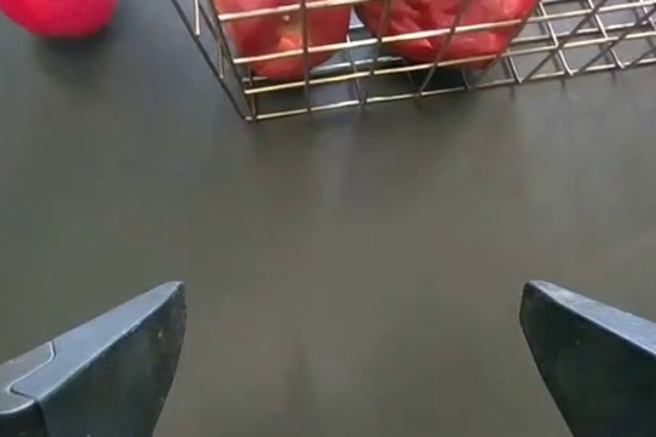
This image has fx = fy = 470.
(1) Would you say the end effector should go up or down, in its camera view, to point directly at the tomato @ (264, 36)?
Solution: Up.
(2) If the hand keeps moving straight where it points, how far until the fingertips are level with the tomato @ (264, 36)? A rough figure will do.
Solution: 5 inches.
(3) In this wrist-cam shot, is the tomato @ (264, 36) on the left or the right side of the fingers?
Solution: Left.
